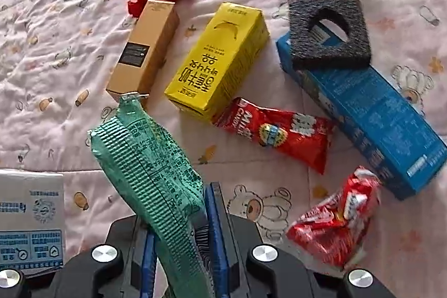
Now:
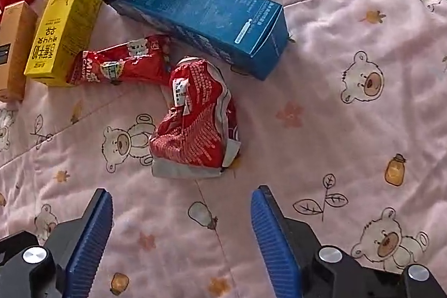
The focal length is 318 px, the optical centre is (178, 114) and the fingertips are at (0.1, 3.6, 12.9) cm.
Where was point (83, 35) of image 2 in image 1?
[240, 77]
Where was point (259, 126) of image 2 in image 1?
[383, 241]
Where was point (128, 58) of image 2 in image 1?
[291, 130]
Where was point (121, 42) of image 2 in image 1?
[284, 106]
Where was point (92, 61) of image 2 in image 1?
[252, 116]
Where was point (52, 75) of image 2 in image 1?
[202, 112]
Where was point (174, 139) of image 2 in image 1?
[318, 235]
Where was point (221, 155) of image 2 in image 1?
[347, 258]
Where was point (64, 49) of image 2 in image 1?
[221, 88]
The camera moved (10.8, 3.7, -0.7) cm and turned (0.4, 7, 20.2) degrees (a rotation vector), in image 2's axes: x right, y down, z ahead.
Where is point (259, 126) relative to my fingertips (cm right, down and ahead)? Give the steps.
In image 1: (383, 241)
Lens distortion: too large to triangulate
Estimated depth ≈ 23.4 cm
Right of the camera = (x − centre x) × depth ÷ focal length = (259 − 178) × 23.4 ÷ 318 = 6.0 cm
Down from the camera = (y − centre y) × depth ÷ focal length = (126 − 114) × 23.4 ÷ 318 = 0.9 cm
Offset = (right, down, depth) − fingertips = (6.0, 0.9, 23.4) − (0.1, 3.6, 12.9) = (5.9, -2.7, 10.5) cm
If I closed now, would that point be between the fingertips? no
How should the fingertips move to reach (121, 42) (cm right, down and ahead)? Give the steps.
In image 1: (284, 106)
Lens distortion: small
Corrected for the turn = (284, 106) rotated by (-0.4, -7, -20.2) degrees = (235, 80)
Parallax in x = 235 − 121 = 114 px
Pixels from centre = 235 − 178 = 57 px
Depth = (focal length × move right − pixels from centre × move ahead) ÷ parallax = (318 × 10.8 − 57 × (-0.7)) ÷ 114 = (3434.4 − (-39.9)) ÷ 114 = 3474.3 ÷ 114 = 30.5 cm
Right of the camera ≈ -5.7 cm
Down from the camera ≈ -7.2 cm
Offset = (right, down, depth) − fingertips = (-5.7, -7.2, 30.5) − (0.1, 3.6, 12.9) = (-5.8, -10.8, 17.6) cm
If I closed now, would that point be between the fingertips? no
